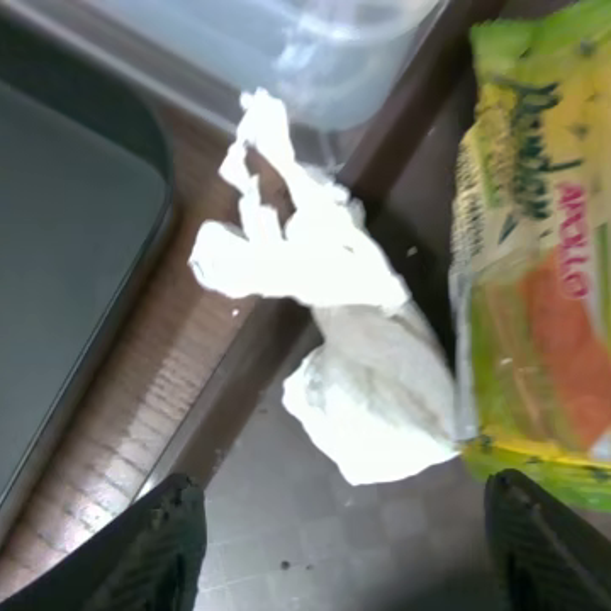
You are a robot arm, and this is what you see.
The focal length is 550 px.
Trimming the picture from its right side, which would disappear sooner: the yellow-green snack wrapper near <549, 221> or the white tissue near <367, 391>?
the yellow-green snack wrapper

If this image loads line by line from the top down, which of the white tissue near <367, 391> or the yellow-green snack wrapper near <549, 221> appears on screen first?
the yellow-green snack wrapper

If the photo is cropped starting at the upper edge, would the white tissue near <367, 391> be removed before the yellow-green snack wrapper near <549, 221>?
no

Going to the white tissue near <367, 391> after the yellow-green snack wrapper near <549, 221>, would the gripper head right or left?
left

